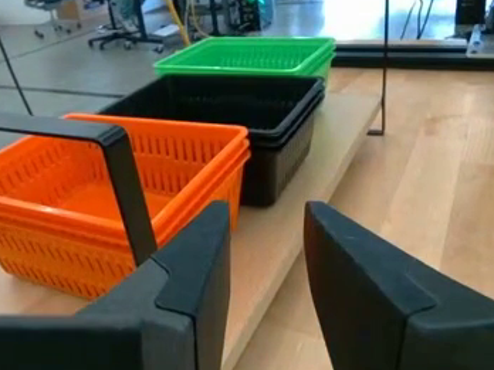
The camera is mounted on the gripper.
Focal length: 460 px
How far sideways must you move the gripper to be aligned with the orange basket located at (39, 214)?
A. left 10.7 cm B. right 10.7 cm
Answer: A
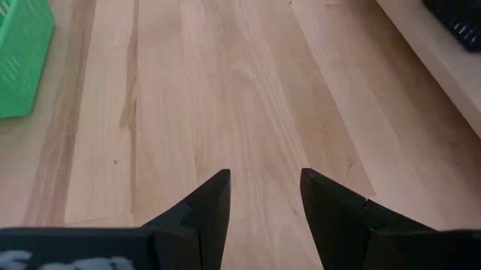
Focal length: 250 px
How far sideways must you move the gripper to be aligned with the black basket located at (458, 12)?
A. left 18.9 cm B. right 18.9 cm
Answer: B
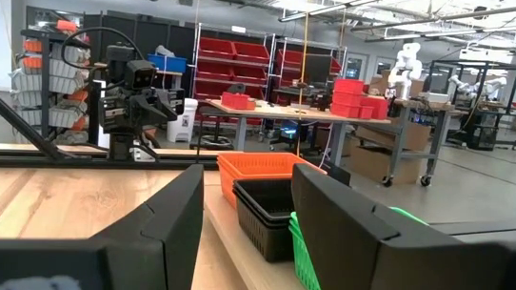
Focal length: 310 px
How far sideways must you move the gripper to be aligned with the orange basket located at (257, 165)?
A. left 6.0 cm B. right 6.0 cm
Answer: B
